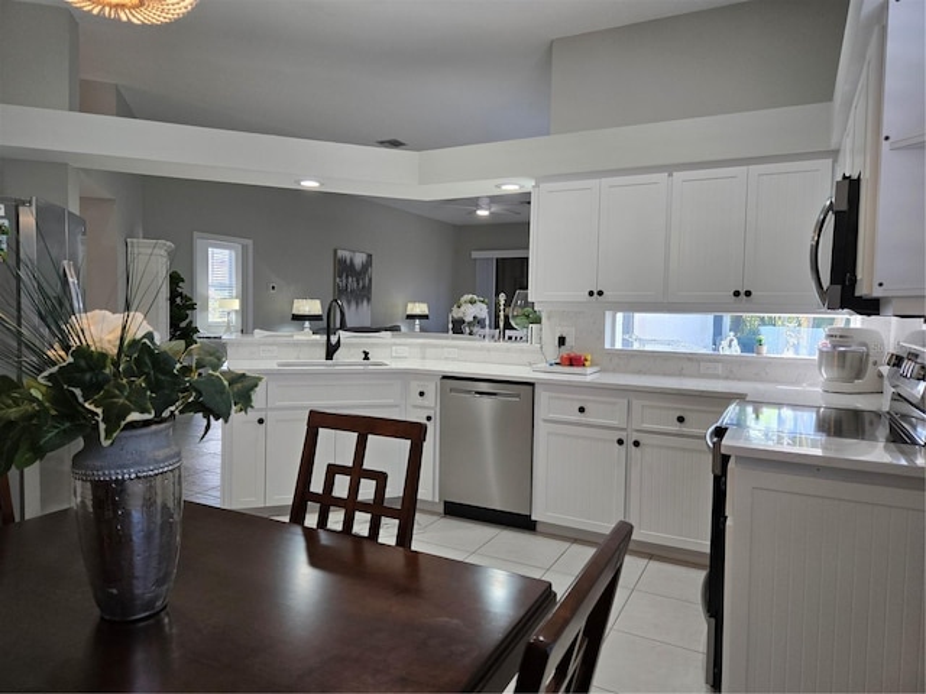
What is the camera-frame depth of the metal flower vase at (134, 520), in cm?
99.5
